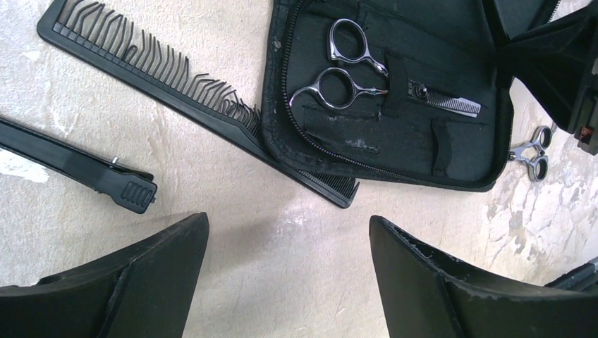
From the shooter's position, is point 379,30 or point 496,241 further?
point 496,241

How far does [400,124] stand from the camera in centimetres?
20.0

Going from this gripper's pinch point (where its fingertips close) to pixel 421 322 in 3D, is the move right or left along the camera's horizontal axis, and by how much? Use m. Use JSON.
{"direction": "right", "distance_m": 0.041}

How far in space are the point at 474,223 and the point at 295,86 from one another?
20.7cm

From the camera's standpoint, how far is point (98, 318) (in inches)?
2.69

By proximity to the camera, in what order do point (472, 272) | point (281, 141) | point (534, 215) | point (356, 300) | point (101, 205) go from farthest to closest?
point (534, 215)
point (356, 300)
point (281, 141)
point (101, 205)
point (472, 272)

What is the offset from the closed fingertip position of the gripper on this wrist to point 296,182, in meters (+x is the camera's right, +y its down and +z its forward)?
(0.004, -0.018, 0.029)

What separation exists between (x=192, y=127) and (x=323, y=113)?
0.230ft

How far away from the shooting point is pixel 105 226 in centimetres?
13.4

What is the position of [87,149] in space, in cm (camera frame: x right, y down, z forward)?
(-9.2, -0.9, 12.8)

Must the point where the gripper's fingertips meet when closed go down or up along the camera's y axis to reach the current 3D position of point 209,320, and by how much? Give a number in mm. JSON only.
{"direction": "down", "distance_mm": 56}

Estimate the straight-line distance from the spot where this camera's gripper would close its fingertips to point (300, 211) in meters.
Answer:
0.033

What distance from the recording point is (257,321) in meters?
0.174

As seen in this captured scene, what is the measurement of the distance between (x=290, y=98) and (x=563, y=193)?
0.359m

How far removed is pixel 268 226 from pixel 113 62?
10.8 centimetres

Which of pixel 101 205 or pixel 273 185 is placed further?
pixel 273 185

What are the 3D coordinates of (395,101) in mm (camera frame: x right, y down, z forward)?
(59, -45, 194)

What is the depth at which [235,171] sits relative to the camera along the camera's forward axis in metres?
0.160

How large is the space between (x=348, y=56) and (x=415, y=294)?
136 mm

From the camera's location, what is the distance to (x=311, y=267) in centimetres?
18.8

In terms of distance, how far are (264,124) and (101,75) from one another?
0.074m

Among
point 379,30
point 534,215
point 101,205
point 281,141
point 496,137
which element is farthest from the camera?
point 534,215

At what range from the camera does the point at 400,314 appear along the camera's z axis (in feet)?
0.335

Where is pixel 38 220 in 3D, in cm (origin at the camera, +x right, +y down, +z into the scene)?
(-10.8, 2.0, 12.2)

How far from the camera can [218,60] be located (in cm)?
15.0

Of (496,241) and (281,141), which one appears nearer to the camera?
(281,141)

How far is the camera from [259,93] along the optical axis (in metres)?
0.162
